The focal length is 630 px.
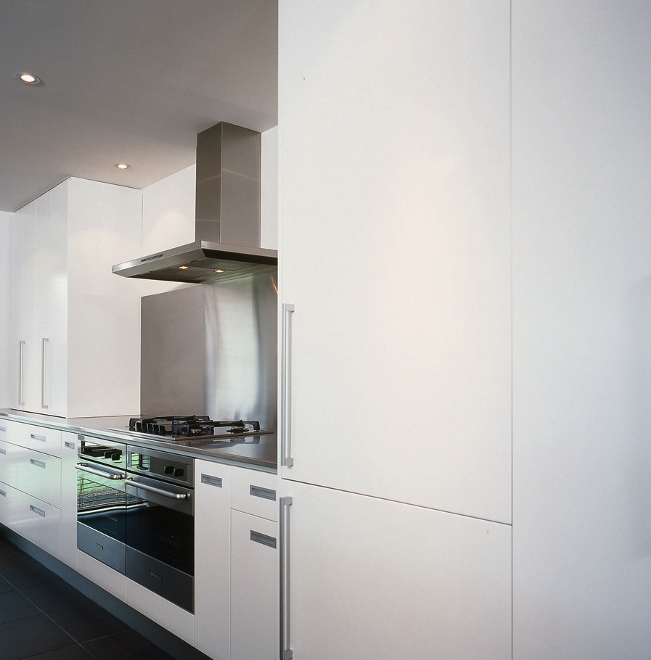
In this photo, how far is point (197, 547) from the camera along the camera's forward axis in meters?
2.53

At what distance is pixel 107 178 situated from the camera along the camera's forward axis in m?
4.33

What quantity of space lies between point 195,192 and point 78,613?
2.43 meters

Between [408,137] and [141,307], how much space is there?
3.31m

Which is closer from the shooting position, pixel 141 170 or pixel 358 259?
pixel 358 259

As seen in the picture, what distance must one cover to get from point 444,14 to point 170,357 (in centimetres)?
307

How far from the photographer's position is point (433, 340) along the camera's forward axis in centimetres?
155

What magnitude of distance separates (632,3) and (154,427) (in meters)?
2.72

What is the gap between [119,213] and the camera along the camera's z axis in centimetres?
447

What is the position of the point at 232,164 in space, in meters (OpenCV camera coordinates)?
(-0.49, -0.88, 3.43)

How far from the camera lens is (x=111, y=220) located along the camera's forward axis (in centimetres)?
444

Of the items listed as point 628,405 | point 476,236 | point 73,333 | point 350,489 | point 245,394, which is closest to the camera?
point 628,405

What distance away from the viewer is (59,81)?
2895 mm

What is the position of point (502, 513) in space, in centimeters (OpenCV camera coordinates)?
(39, 41, 139)

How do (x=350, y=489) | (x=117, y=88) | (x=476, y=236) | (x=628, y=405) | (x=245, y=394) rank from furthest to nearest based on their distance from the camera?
(x=245, y=394)
(x=117, y=88)
(x=350, y=489)
(x=476, y=236)
(x=628, y=405)

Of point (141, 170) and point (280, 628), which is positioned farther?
point (141, 170)

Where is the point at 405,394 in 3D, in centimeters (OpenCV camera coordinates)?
(20, 17, 162)

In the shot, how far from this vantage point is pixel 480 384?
145 centimetres

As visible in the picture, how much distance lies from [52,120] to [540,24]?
2.74 metres

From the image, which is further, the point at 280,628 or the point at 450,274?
the point at 280,628

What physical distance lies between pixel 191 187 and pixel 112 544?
218 centimetres

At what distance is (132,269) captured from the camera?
350cm

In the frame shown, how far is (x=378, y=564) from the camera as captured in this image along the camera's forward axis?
1654 mm
